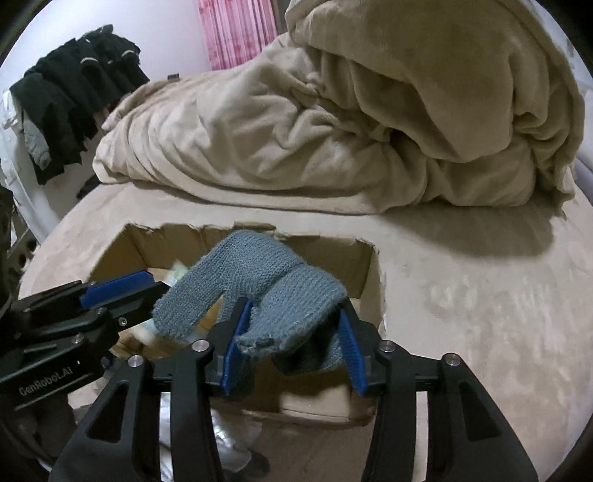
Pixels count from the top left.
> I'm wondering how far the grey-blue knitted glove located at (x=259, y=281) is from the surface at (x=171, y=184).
About 35 cm.
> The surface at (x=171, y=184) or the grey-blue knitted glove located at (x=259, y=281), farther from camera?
The surface at (x=171, y=184).
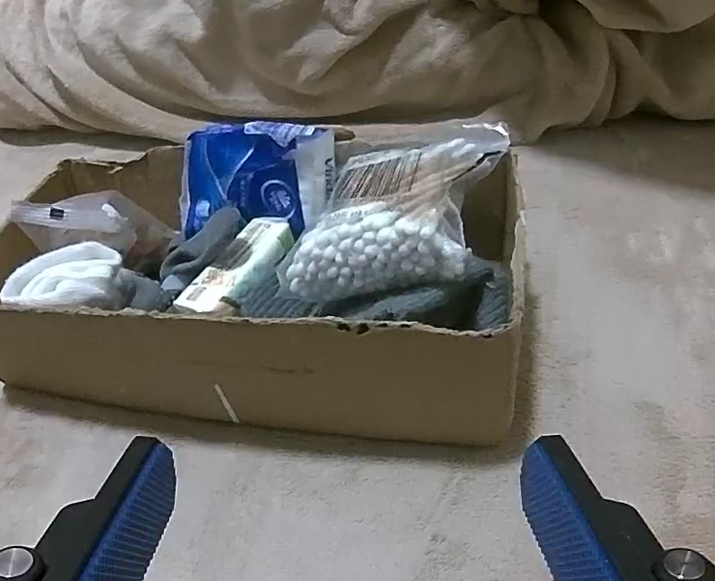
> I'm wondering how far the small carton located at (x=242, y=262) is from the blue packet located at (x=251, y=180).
About 5 cm.
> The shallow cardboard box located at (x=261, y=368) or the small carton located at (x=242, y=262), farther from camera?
The small carton.
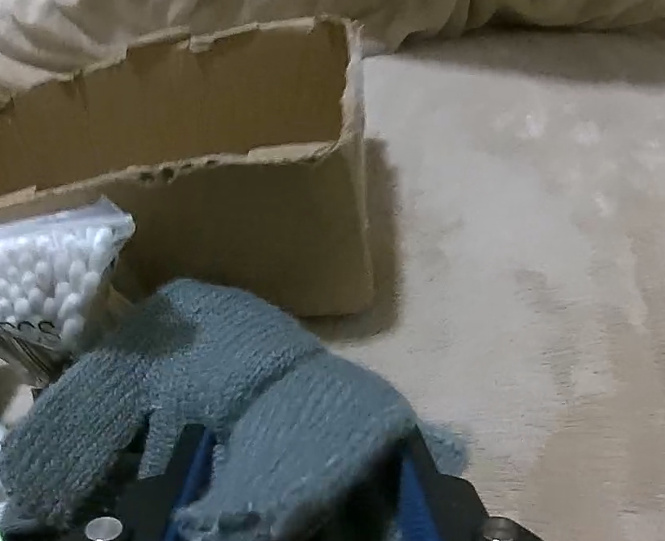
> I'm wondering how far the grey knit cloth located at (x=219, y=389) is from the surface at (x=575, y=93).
About 26 cm.
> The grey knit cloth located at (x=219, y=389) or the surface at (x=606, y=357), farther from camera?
The surface at (x=606, y=357).
